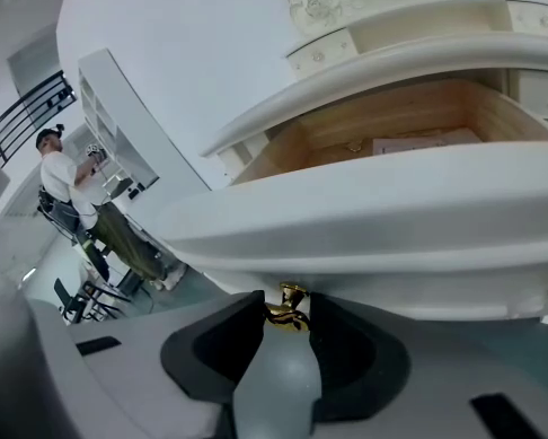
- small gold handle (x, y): x=289, y=296
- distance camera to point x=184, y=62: 57 cm
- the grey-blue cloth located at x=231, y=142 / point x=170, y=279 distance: not found
